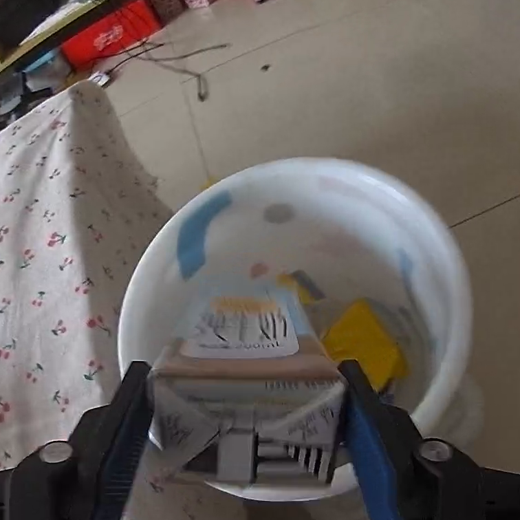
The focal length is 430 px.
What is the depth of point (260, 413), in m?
0.093
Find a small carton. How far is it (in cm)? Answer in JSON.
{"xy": [248, 392], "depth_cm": 9.3}
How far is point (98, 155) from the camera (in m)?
0.369
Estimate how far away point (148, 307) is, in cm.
24.0
